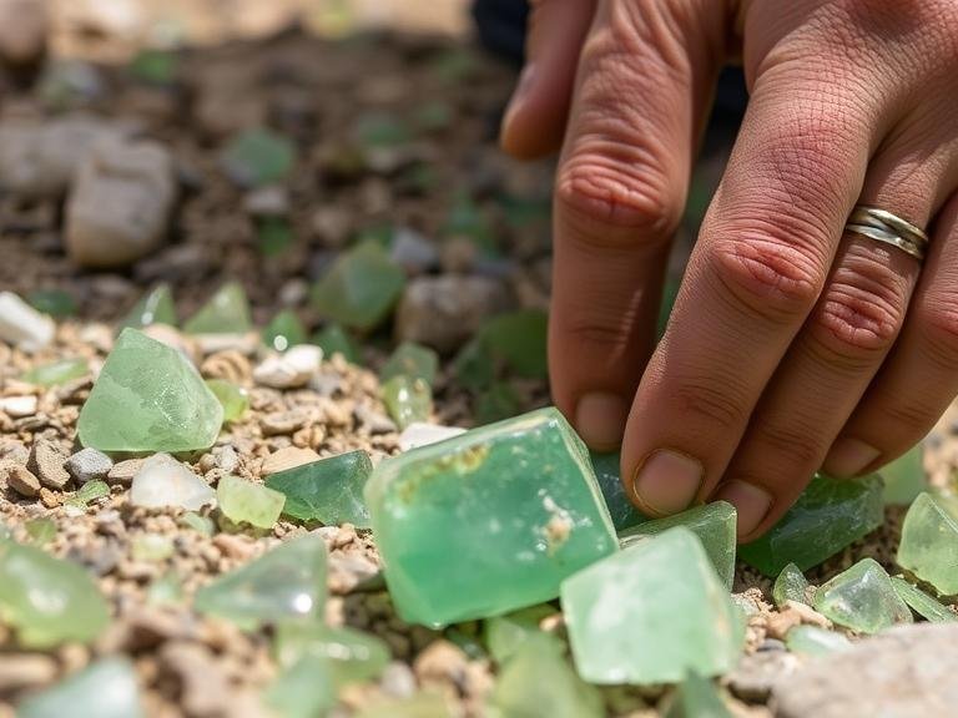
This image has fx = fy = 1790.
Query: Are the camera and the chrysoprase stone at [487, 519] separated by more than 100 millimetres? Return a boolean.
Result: True
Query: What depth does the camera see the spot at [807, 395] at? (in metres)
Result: That's 0.350 metres.
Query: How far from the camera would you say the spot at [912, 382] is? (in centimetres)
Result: Close to 35.9 centimetres.
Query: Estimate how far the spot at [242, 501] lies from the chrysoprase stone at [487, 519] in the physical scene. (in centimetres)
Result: I get 5.0 centimetres.
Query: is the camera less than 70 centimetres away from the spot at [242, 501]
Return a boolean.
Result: True
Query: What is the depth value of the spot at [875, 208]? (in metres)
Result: 0.354 metres from the camera.
